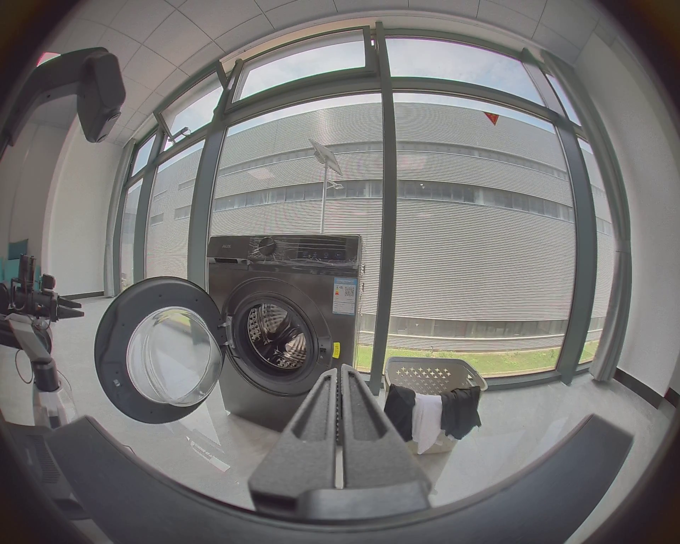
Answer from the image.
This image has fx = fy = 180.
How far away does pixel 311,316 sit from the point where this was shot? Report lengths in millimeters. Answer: Approximately 566 mm.
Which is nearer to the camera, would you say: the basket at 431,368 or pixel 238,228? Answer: Going with the basket at 431,368.
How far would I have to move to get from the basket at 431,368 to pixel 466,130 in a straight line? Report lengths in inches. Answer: Somewhere around 55.0 in.
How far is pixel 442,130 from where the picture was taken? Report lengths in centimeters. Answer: 87.5 cm or so.
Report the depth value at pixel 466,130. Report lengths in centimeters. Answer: Looks like 83.8 cm.
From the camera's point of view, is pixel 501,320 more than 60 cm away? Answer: yes
